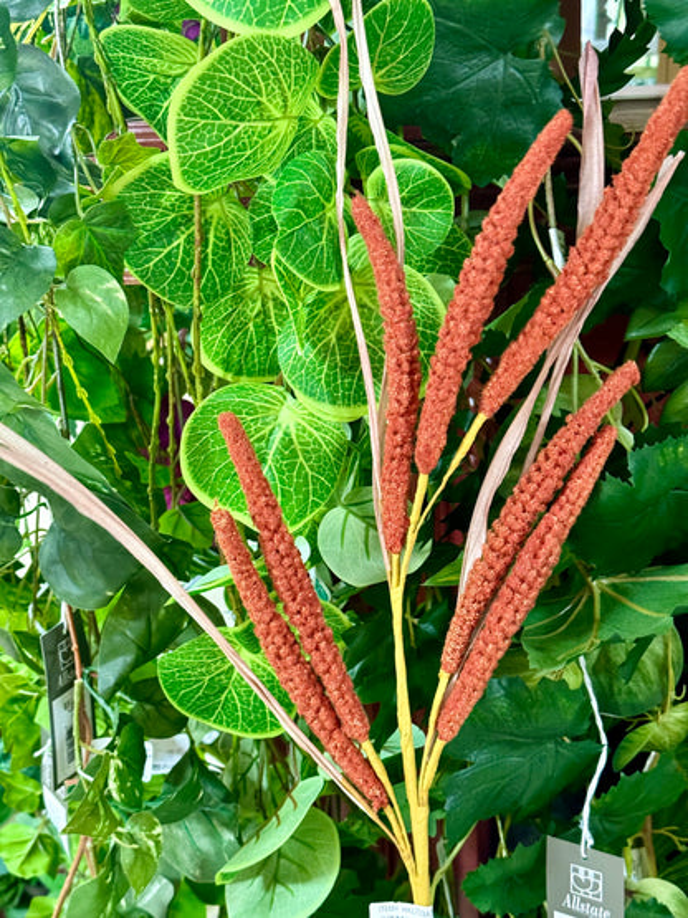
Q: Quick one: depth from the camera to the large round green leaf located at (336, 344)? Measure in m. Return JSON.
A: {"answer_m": 0.893}
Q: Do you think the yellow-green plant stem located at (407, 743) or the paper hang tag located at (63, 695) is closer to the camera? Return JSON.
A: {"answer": "yellow-green plant stem"}
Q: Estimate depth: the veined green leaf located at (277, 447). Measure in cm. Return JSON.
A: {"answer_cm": 91.2}
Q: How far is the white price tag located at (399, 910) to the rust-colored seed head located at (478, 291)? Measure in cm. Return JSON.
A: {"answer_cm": 34.3}
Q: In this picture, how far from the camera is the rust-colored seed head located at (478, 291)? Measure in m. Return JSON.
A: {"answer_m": 0.741}
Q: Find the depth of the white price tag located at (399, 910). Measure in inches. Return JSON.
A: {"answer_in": 33.5}
